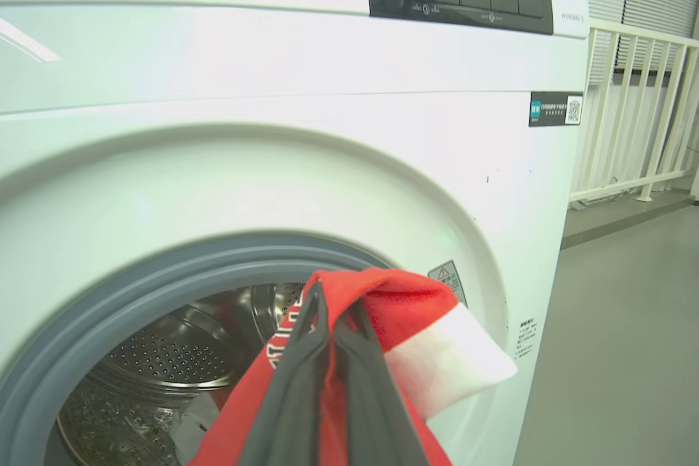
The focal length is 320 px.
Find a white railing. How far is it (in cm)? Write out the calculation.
Position in the image: (639, 112)
Opposite edges: (634, 187), (654, 32)
Size in the image = sqrt((654 - 634)^2 + (187 - 32)^2) = 156 px
Actual size ≈ 66.2 cm
Distance = focal length * actual size / size in the image = 320 * 66.2 / 156 = 135.8 cm
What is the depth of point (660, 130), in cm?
140.2
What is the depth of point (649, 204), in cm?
151.5
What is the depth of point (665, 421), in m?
0.678
